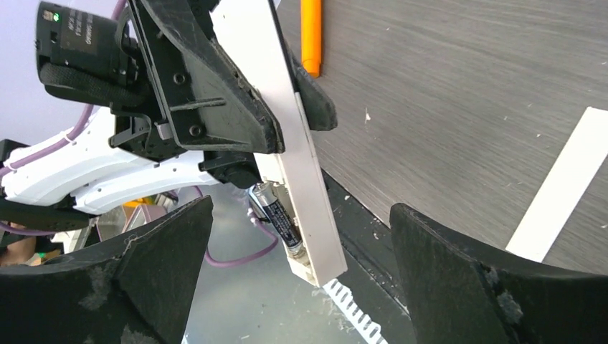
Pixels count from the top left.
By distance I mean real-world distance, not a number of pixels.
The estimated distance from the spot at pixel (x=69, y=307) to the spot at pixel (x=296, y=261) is 4.7 inches.
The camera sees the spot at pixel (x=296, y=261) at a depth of 6.7 inches.
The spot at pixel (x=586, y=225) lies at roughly 10.6 inches from the camera.
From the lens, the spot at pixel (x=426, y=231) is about 4.1 inches away.
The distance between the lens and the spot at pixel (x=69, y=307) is 2.4 inches.
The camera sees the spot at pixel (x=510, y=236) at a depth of 12.0 inches.
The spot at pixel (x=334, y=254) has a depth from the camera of 6.4 inches.
